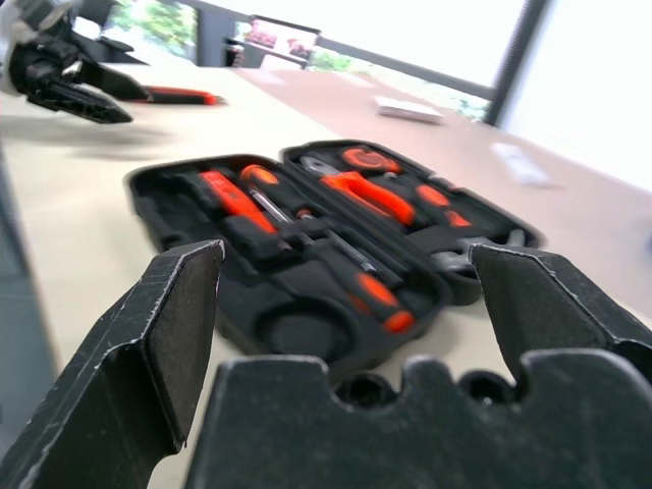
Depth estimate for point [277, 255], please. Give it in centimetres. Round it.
29 cm
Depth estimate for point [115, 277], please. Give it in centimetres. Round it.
27 cm
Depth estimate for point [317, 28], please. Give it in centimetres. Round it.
109 cm
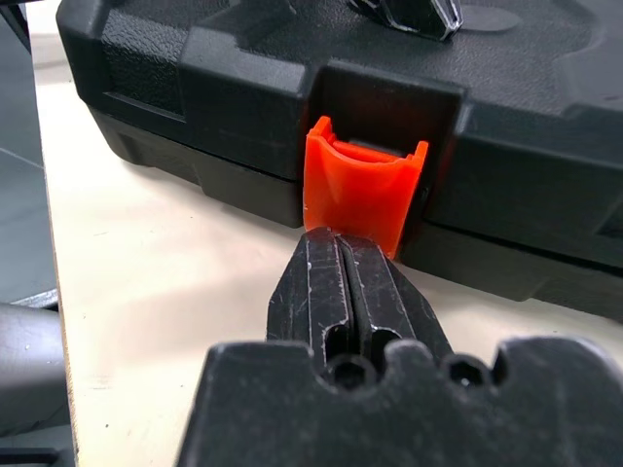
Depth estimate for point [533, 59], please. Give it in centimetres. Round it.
10 cm
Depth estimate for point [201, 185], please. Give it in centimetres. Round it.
14 cm
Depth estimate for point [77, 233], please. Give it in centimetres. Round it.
15 cm
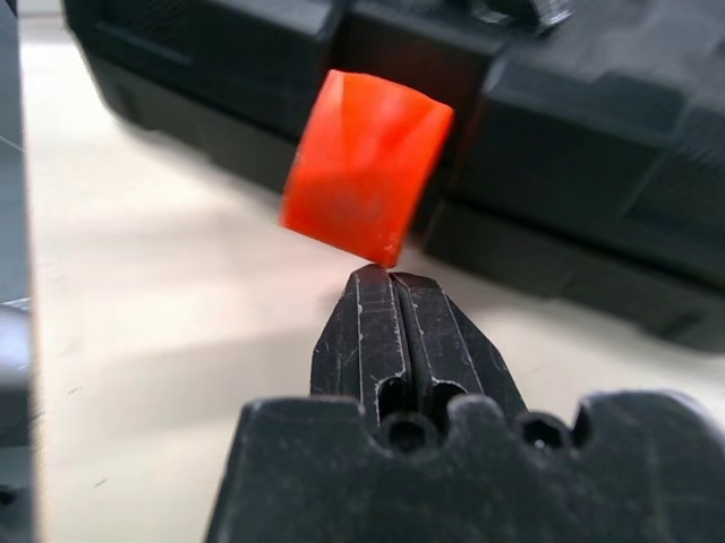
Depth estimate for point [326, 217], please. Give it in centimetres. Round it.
10 cm
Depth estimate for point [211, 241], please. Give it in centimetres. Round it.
14 cm
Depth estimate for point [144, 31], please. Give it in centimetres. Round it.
12 cm
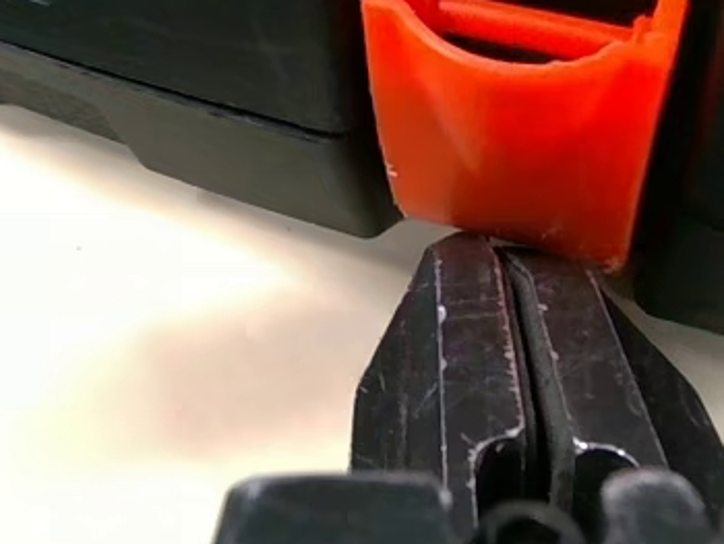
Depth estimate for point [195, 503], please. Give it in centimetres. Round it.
11 cm
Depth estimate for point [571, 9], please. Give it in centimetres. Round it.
7 cm
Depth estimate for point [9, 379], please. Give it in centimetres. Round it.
12 cm
